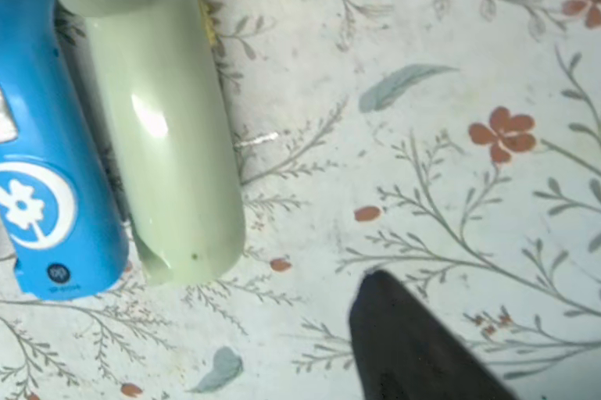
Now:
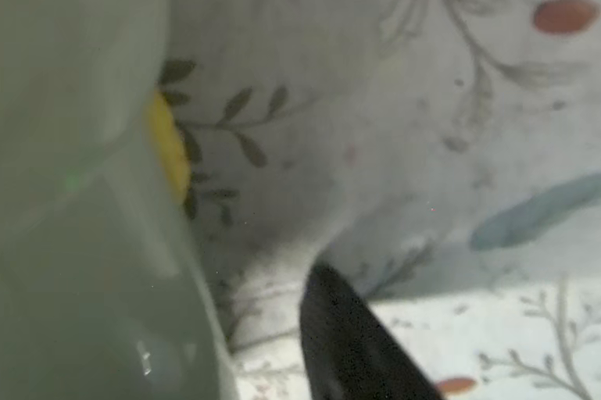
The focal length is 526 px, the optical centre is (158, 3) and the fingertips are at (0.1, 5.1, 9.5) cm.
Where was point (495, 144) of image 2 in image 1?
[361, 47]
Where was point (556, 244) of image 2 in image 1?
[402, 108]
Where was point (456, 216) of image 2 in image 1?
[350, 90]
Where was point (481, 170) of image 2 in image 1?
[357, 62]
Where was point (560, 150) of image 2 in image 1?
[391, 51]
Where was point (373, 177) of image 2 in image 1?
[306, 66]
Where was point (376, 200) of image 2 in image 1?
[309, 79]
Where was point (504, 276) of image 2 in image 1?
[380, 130]
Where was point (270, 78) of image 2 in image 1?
[255, 11]
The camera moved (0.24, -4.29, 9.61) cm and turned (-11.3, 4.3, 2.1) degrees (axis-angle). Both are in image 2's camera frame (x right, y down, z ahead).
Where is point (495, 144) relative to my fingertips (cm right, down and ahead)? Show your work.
Match in image 1: (361, 47)
Lens distortion: small
With the camera's turn undone = (361, 47) rotated by (11.3, -4.3, -2.1) degrees = (317, -64)
Shift in y = -64 - 144 = -208 px
Pixels from centre = -64 - 3 = -67 px
Depth = (focal length · move down - pixels from centre · move ahead) / shift = (526 · (-4.29) - (-67) · 9.61) / (-208) = (-2256.54 - (-643.87)) / (-208) = -1612.67 / (-208) = 7.8 cm
Right of the camera ≈ 5.0 cm
Down from the camera ≈ 1.9 cm
Offset = (right, down, depth) - fingertips = (5.0, 1.9, 7.8) - (0.1, 5.1, 9.5) = (4.9, -3.2, -1.7) cm
Would the fingertips close on that exact spot? no
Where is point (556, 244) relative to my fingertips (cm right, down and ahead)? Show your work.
Match in image 1: (402, 108)
Lens distortion: small
With the camera's turn undone = (402, 108) rotated by (11.3, -4.3, -2.1) degrees = (353, -7)
Shift in y = -7 - 244 = -251 px
Pixels from centre = -7 - 3 = -10 px
Depth = (focal length · move down - pixels from centre · move ahead) / shift = (526 · (-4.29) - (-10) · 9.61) / (-251) = (-2256.54 - (-96.1)) / (-251) = -2160.44 / (-251) = 8.6 cm
Right of the camera ≈ 6.5 cm
Down from the camera ≈ 3.7 cm
Offset = (right, down, depth) - fingertips = (6.5, 3.7, 8.6) - (0.1, 5.1, 9.5) = (6.4, -1.4, -0.9) cm
Would the fingertips close on that exact spot? no
